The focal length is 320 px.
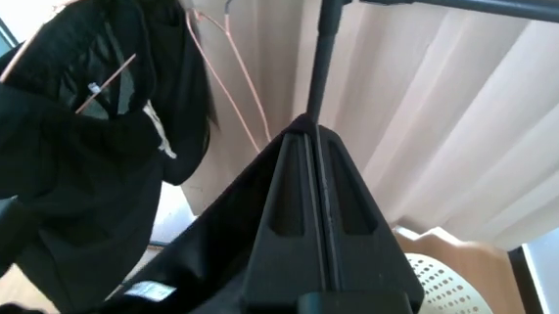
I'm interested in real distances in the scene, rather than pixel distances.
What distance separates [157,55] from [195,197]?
83.0cm

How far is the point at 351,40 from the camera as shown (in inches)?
24.19

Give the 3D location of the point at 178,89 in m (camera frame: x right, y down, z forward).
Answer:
(-0.203, -0.137, 0.637)

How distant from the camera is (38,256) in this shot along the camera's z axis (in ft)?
1.56

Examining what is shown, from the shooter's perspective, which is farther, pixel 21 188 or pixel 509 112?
pixel 509 112

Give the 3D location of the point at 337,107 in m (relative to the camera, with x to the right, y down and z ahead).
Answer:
(0.145, -0.125, 0.781)

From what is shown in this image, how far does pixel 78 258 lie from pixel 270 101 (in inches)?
20.77

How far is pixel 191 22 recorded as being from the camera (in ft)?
2.18

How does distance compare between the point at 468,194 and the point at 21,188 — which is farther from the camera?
the point at 468,194

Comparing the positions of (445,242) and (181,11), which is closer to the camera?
(181,11)

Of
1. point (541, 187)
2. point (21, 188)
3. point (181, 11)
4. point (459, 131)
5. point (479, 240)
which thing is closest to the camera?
point (21, 188)

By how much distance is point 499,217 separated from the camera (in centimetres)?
110.4

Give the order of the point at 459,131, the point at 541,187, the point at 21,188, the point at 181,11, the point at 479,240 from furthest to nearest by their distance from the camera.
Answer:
the point at 479,240 > the point at 541,187 > the point at 459,131 > the point at 181,11 > the point at 21,188

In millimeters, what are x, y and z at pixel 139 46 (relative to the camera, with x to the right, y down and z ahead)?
(-241, -191, 541)

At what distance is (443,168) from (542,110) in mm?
286

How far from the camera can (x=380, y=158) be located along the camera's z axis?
35.53 inches

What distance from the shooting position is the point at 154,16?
0.56 meters

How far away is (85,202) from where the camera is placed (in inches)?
18.45

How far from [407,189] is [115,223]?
84.7cm

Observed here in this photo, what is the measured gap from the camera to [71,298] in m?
0.55

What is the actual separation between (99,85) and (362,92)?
0.53 m

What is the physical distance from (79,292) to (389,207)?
38.30 inches

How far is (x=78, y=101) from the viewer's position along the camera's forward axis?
1.543 ft
